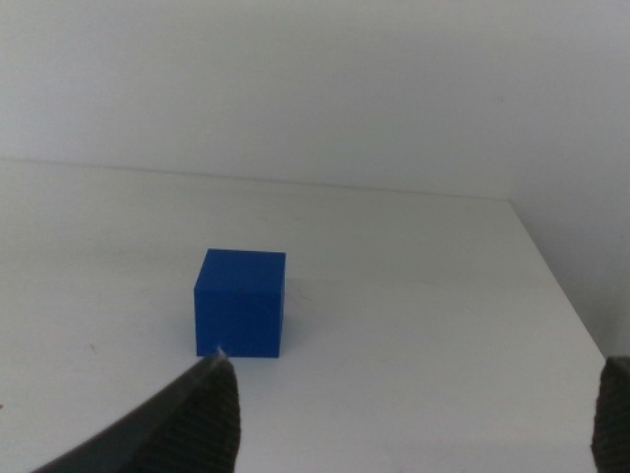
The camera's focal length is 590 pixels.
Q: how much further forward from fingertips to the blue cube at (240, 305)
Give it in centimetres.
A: 22.6
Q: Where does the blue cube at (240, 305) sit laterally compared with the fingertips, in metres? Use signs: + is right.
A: -0.097
